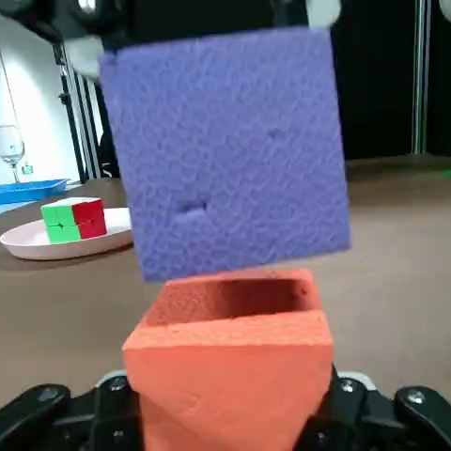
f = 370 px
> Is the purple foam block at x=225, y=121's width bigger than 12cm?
Nope
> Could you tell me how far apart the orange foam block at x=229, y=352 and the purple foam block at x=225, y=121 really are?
Roughly 5.9cm
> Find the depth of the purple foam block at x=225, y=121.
Roughly 8.7cm
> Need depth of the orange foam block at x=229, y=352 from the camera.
Roughly 9.6cm
